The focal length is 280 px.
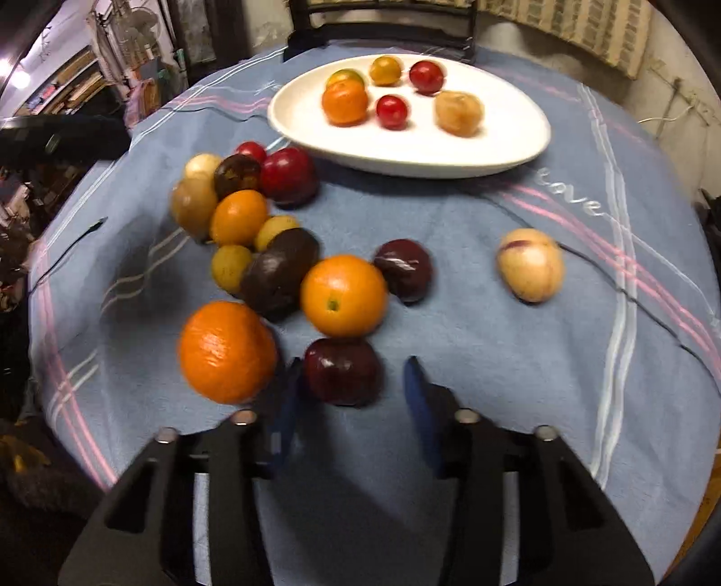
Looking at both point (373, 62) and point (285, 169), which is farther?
point (373, 62)

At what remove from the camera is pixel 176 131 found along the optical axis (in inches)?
10.56

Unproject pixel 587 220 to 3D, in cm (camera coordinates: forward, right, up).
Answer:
(14.9, 17.3, 5.6)

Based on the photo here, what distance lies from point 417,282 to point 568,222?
134 millimetres

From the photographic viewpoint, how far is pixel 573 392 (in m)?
0.104

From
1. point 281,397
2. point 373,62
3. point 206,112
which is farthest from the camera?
point 206,112

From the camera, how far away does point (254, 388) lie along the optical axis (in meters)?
0.101

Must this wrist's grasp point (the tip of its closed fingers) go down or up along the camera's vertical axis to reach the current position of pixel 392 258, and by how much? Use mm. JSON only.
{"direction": "up", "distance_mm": 53}

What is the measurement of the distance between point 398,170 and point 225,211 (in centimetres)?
10.5

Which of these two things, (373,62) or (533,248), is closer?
(533,248)

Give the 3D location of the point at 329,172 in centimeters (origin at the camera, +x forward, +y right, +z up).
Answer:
(18.9, -2.1, 9.0)

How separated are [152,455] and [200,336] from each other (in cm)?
5.3

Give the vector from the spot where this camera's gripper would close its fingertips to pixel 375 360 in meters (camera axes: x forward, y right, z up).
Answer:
(-0.019, 0.006, 0.010)

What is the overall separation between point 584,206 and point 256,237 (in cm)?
24.0

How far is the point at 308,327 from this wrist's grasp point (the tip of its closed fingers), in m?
0.033

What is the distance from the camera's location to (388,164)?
0.146 meters

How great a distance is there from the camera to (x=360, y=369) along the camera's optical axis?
105mm

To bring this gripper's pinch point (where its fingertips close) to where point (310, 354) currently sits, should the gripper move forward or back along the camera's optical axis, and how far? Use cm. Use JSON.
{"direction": "back", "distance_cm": 2.0}

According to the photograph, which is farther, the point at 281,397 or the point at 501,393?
the point at 501,393

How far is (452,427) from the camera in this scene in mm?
72

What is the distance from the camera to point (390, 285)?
0.131 meters

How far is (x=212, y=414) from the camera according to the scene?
0.379 feet

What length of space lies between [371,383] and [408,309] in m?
0.045

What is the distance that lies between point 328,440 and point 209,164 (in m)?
0.198

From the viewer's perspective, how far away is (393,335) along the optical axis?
13.1 cm

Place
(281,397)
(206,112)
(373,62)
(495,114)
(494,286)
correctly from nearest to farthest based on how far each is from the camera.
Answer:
(281,397), (494,286), (495,114), (373,62), (206,112)

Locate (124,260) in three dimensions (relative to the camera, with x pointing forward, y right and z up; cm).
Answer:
(16.7, -19.3, 2.8)
